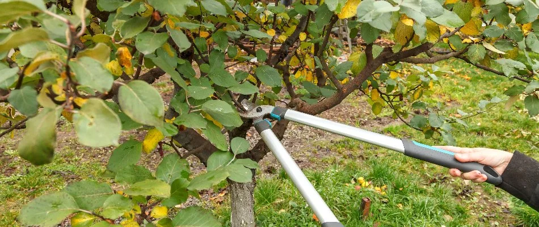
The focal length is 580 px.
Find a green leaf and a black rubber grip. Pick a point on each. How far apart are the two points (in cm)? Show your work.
Green leaf: pixel (39, 137), depth ≈ 70.4 cm
Black rubber grip: pixel (447, 160), depth ≈ 120.4 cm
Gap in the image plane ≈ 65.0 cm
Depth gap = 120.4 − 70.4 = 50.0 cm
Straight-line distance = √(gap in the image plane² + depth gap²) = √(65.0² + 50.0²) = 82.0 cm
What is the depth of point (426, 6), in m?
0.92
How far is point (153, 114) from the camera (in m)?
0.75
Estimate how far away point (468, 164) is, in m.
1.20
